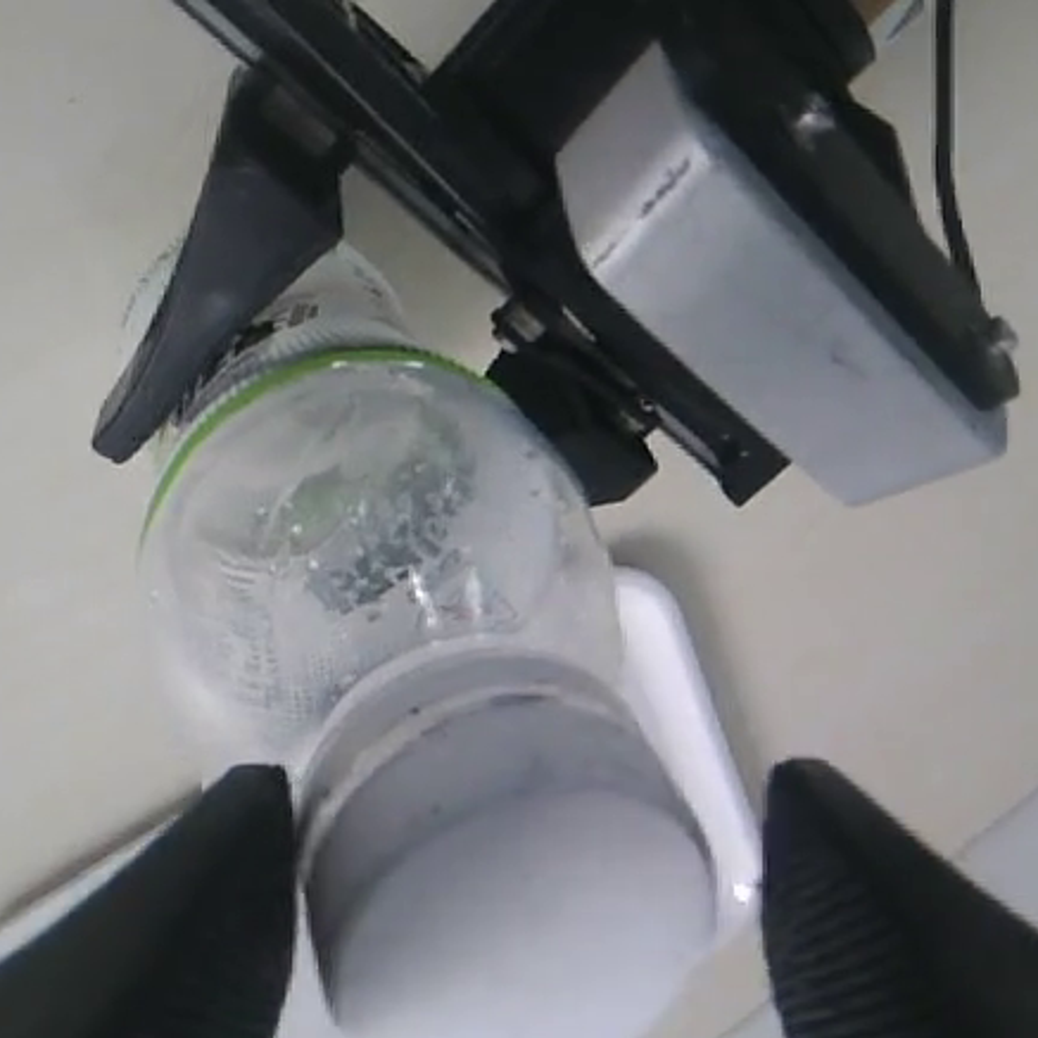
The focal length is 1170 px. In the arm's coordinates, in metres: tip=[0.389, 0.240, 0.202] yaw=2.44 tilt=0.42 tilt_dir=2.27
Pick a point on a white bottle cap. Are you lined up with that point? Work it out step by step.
White bottle cap: pixel (499, 941)
Where the gripper would land: (537, 850)
Error right in the picture ≈ -0.007 m
Error up in the picture ≈ -0.002 m
Picture right, in the arm's axes = (cos(yaw), sin(yaw)) = (cos(2.44), sin(2.44)) = (-0.764, 0.645)
Picture up, in the arm's axes = (-sin(yaw), cos(yaw)) = (-0.645, -0.764)
Move = error right * picture right + error up * picture up = -0.007 * (-0.764, 0.645) + (-0.002) * (-0.645, -0.764) = (0.007, -0.003) m
Target = tip + move = (0.389, 0.240) + (0.007, -0.003) = (0.396, 0.237) m
Length of the move = sqrt(0.007^2 + (-0.003)^2) = 0.008 m
Lined up (within 0.02 m)? 0.008 < 0.02, so yes
